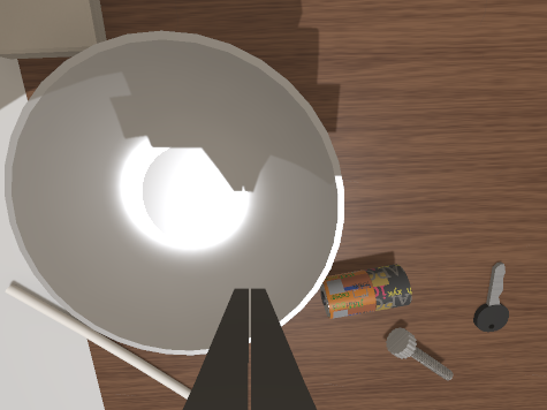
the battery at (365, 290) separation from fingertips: 0.098 metres
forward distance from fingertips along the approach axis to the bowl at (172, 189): 0.079 metres
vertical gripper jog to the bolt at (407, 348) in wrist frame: 0.080 metres down
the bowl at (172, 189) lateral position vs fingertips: 0.046 metres to the left
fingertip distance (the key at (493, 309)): 0.198 metres
